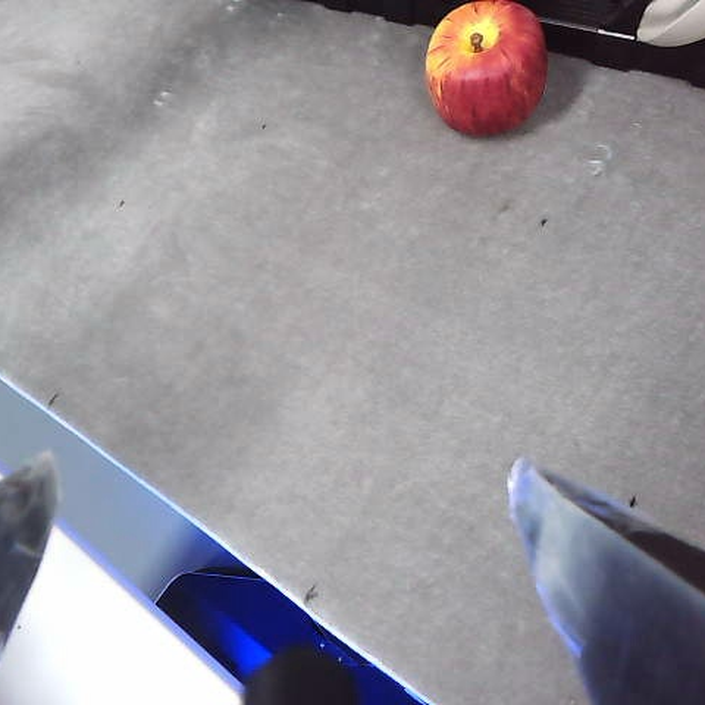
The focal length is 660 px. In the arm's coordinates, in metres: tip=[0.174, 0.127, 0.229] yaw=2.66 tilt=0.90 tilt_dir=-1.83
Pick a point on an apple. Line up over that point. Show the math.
Apple: at (488, 66)
Spot straight below the gripper: (405, 617)
Error right in the picture: about 0.074 m
Error up in the picture: about 0.275 m
Picture right, in the arm's axes = (cos(yaw), sin(yaw)) = (cos(2.66), sin(2.66)) = (-0.886, 0.463)
Picture up, in the arm's axes = (-sin(yaw), cos(yaw)) = (-0.463, -0.886)
Move = error right * picture right + error up * picture up = 0.074 * (-0.886, 0.463) + 0.275 * (-0.463, -0.886) = (-0.193, -0.209) m
New position = tip + move = (0.174, 0.127) + (-0.193, -0.209) = (-0.019, -0.082) m
Length of the move = sqrt((-0.193)^2 + (-0.209)^2) = 0.284 m
Lined up to begin with (within 0.02 m)? 0.284 >= 0.02, so no
